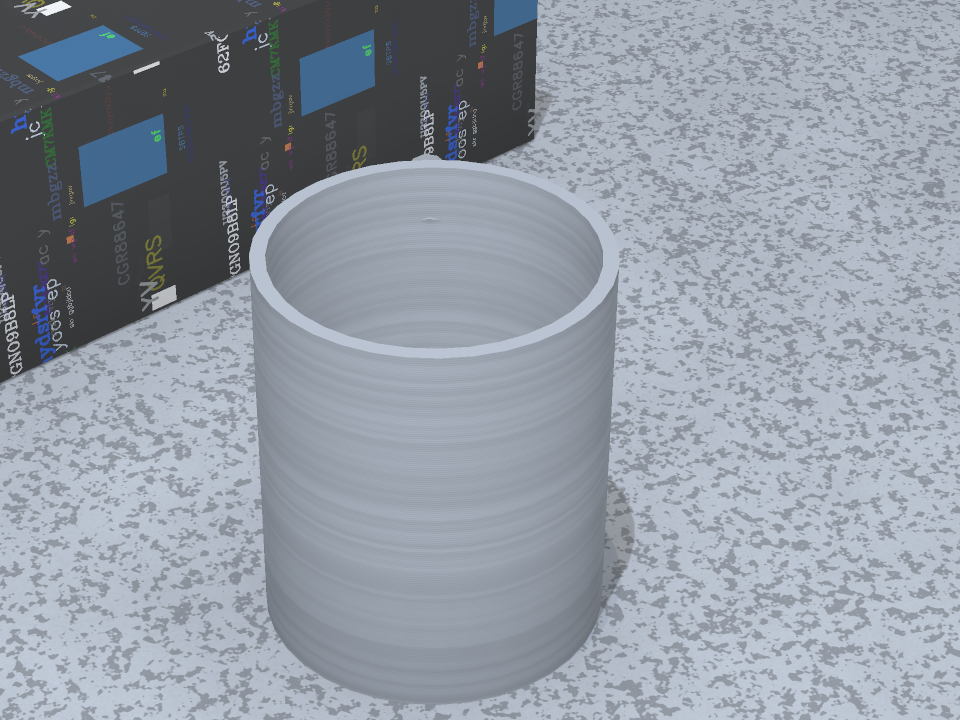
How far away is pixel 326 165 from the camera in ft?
1.950

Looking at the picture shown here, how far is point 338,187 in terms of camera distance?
18.41 inches

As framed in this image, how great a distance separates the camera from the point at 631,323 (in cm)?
57.5

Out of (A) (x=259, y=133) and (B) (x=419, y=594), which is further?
(A) (x=259, y=133)

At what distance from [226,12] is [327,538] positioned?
0.532ft

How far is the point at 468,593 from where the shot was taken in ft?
1.477

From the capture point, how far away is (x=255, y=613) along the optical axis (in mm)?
487

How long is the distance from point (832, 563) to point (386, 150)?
0.566 feet

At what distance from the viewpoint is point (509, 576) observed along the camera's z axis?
1.480 feet

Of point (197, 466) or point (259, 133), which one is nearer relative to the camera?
point (197, 466)

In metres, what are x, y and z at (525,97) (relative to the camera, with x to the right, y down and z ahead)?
(0.012, -0.070, 0.636)

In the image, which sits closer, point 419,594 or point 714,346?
point 419,594

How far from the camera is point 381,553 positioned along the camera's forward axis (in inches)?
17.54

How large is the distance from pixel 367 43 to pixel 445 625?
7.27 inches

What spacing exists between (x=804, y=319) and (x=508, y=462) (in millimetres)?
162

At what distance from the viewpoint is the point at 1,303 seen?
1.773ft

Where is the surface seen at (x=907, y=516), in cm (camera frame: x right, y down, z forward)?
(9.2, 3.4, 51.5)
